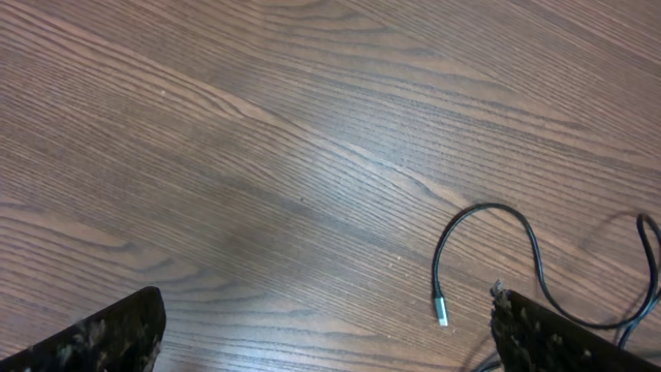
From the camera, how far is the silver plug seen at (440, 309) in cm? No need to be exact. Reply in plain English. From the viewpoint of this photo, the silver plug seen at (440, 309) is 34 cm away.
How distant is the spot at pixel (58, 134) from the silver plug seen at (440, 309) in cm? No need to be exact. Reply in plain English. Straight-line distance, the silver plug seen at (440, 309) to the spot at pixel (58, 134): 40 cm.
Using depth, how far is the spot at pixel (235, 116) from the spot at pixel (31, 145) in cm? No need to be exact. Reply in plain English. Measured in 3D, the distance from the spot at pixel (235, 116) to the spot at pixel (31, 145) is 18 cm.
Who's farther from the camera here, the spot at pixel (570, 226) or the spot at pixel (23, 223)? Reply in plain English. In this photo, of the spot at pixel (570, 226) and the spot at pixel (23, 223), the more distant one is the spot at pixel (570, 226).
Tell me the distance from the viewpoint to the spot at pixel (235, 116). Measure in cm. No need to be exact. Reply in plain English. The distance from the camera to the spot at pixel (235, 116) is 31 cm.
